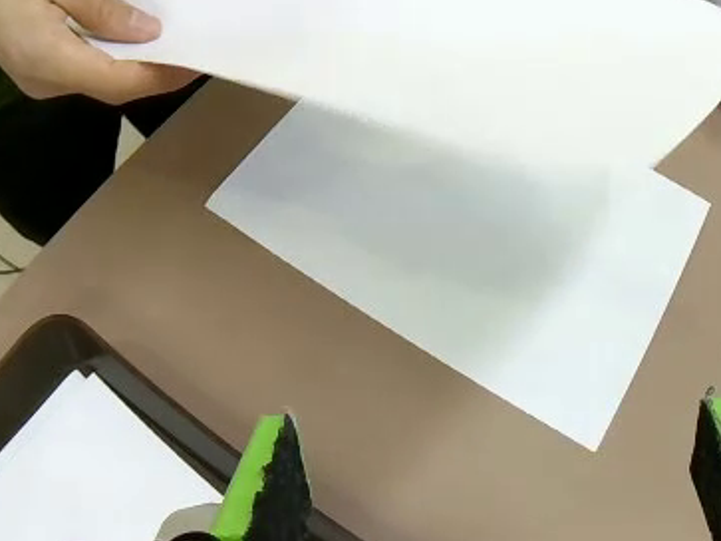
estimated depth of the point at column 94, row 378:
16.5 inches
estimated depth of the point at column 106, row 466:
15.7 inches
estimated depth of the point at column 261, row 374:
16.9 inches
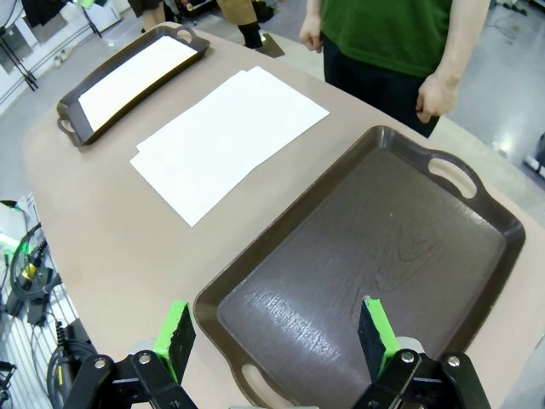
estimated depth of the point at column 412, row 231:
15.0 inches
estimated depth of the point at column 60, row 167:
22.6 inches
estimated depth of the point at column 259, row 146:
19.4 inches
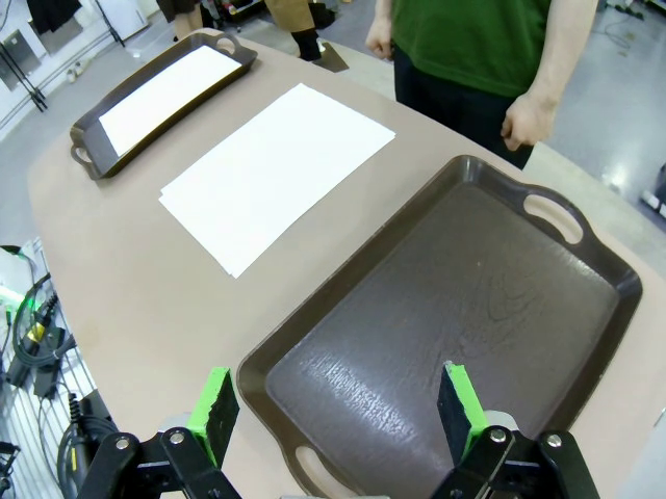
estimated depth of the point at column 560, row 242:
15.4 inches
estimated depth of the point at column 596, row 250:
14.2 inches
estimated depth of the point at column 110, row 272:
19.1 inches
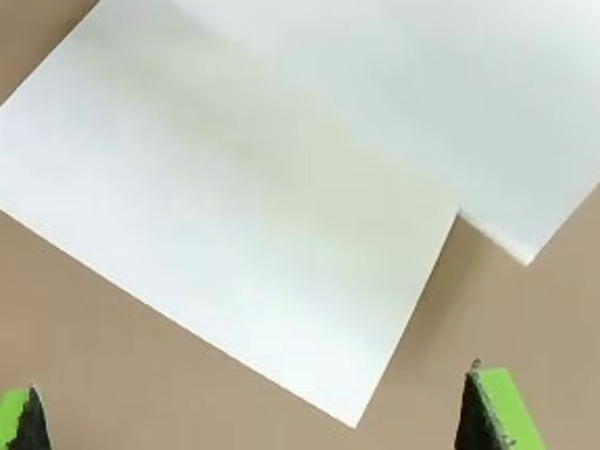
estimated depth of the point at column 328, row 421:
17.1 inches
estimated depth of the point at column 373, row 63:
13.8 inches
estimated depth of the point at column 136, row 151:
18.6 inches
